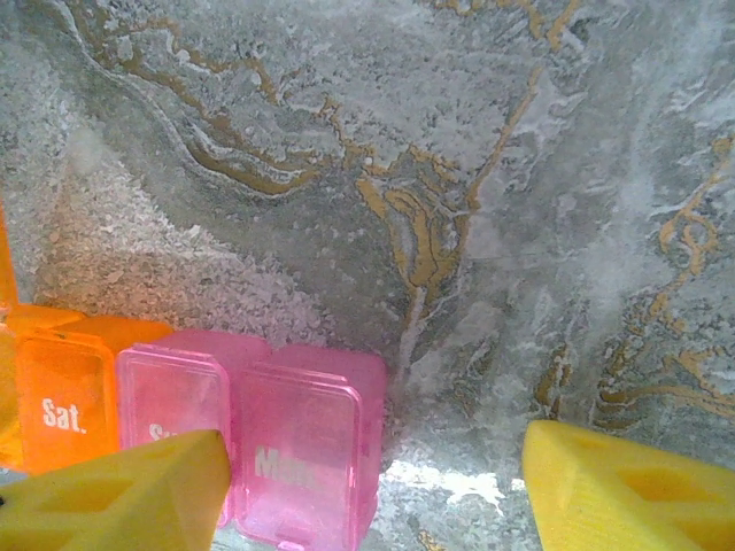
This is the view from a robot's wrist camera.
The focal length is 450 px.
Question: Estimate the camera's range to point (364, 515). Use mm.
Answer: ~97 millimeters

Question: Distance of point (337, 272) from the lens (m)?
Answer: ~0.104 meters

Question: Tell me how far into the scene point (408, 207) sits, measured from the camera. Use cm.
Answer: ~9.7 centimeters

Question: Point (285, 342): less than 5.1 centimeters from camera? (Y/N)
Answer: N

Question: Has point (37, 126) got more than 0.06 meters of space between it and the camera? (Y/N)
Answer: Y

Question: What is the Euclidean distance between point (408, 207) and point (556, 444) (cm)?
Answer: ~5.5 centimeters

